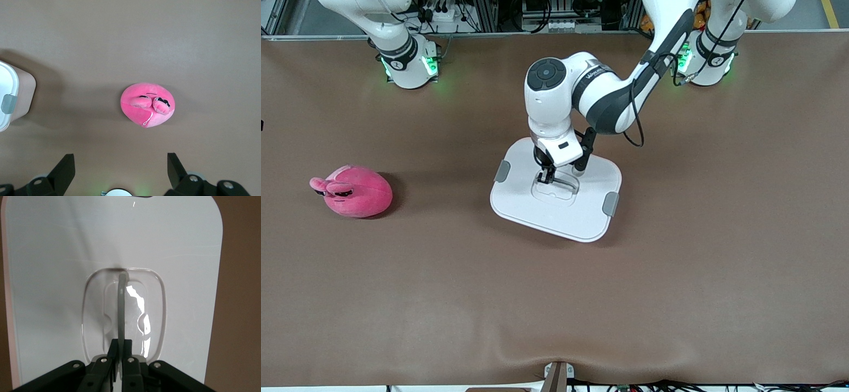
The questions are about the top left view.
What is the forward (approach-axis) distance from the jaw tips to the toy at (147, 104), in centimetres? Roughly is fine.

Roughly 28 cm ahead of the tips.

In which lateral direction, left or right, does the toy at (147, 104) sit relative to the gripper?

right

